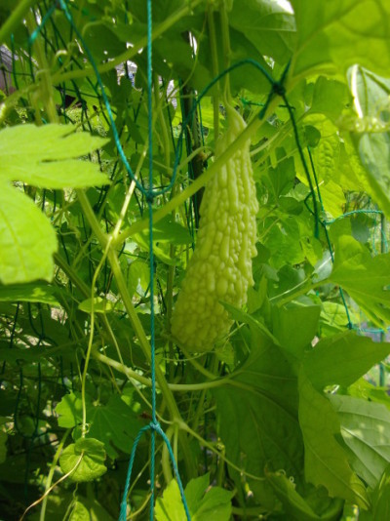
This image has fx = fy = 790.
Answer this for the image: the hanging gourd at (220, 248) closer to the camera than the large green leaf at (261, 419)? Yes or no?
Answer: yes
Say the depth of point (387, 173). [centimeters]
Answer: 51.8
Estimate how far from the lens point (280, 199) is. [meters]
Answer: 0.815
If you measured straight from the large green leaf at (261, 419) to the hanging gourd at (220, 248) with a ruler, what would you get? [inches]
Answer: 7.5
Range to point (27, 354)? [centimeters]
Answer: 77.7
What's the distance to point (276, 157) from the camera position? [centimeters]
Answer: 82.9
